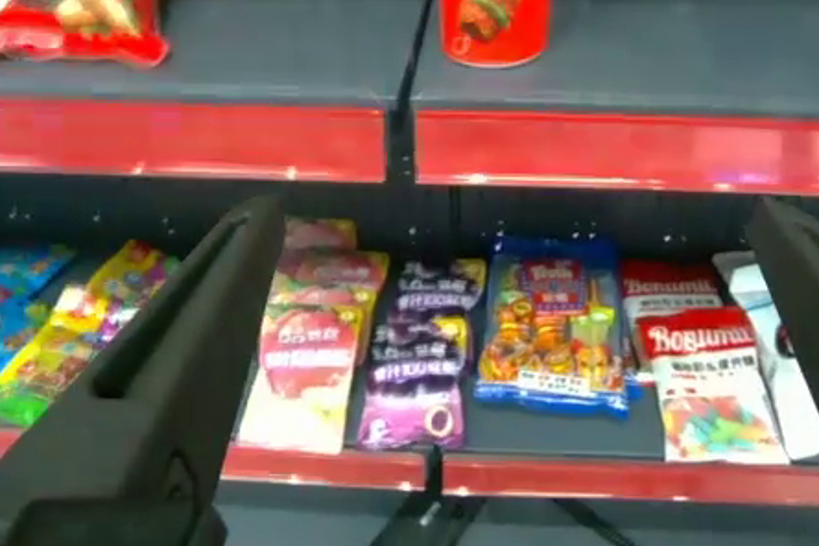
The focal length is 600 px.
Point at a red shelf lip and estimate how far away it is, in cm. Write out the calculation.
Position in the image: (624, 150)
Opposite edges: (740, 190), (742, 118)
Size in pixels = √((742 − 740)² + (190 − 118)²) = 72 px
Real size ≈ 3.9 cm
Distance = focal length × real size ÷ size in pixels = 600 × 3.9 ÷ 72 = 32.5 cm
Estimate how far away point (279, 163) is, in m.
0.337
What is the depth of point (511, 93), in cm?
33.2
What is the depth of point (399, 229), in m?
0.798
